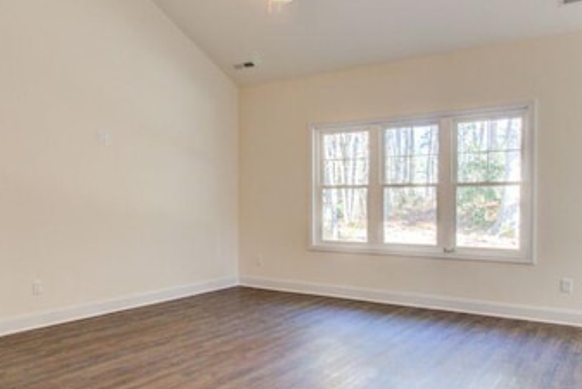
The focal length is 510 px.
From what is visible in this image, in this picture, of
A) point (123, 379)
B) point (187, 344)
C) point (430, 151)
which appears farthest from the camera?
point (430, 151)

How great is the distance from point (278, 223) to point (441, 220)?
2150 mm

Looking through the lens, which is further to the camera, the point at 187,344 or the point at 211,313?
the point at 211,313

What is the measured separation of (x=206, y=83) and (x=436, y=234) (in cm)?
346

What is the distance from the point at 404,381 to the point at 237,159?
179 inches

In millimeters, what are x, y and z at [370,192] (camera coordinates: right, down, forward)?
(939, -4, 6378)

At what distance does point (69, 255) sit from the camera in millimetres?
4909

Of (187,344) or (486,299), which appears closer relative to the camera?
(187,344)

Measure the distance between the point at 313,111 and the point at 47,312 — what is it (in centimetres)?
402

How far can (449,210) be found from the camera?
230 inches

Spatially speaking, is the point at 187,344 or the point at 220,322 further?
the point at 220,322

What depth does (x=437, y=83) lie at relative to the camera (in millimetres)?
5919

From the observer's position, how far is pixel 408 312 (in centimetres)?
561

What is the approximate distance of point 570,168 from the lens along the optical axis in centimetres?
524

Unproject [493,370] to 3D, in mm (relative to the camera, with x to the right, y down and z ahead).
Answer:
(1411, 1258, 3710)

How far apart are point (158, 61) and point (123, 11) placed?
678 mm

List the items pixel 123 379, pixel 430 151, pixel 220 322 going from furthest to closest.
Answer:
pixel 430 151, pixel 220 322, pixel 123 379

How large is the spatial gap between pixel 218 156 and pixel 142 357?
3.66 m

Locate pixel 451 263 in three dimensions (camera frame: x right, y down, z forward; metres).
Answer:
(1.74, 0.78, 5.80)

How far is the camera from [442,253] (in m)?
5.84

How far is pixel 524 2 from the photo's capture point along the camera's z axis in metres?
4.99

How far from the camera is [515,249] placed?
5489mm

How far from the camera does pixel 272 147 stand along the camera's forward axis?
7.08 m
